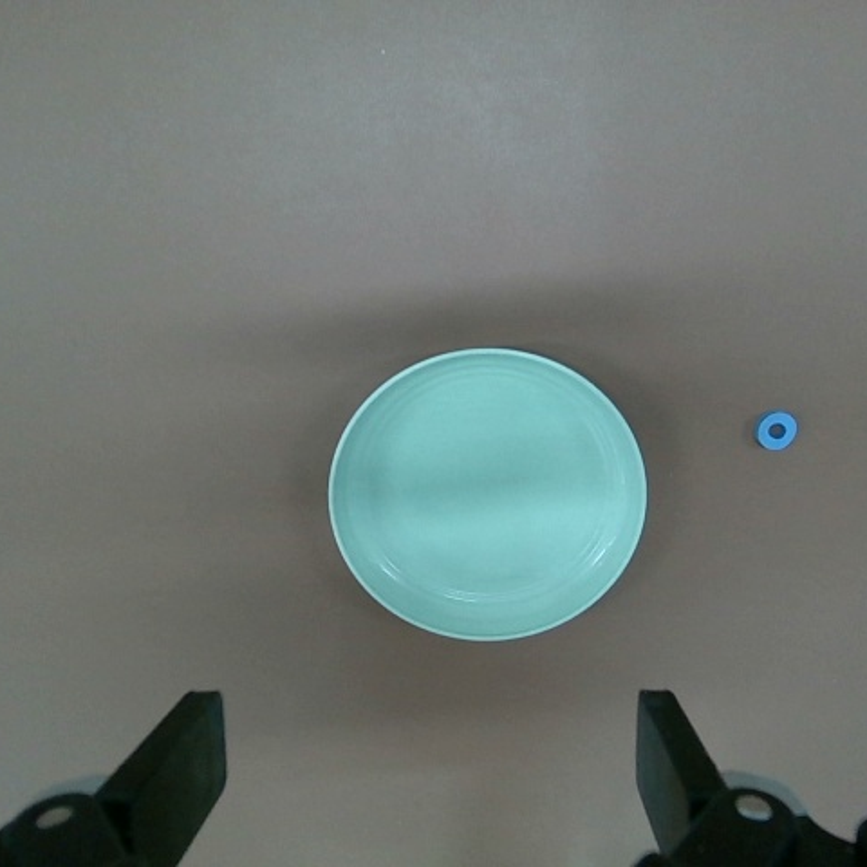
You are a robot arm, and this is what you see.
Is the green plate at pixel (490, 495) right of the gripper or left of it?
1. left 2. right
2
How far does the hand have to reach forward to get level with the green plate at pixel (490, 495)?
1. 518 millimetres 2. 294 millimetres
2
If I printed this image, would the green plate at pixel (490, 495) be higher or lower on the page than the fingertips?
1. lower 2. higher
2
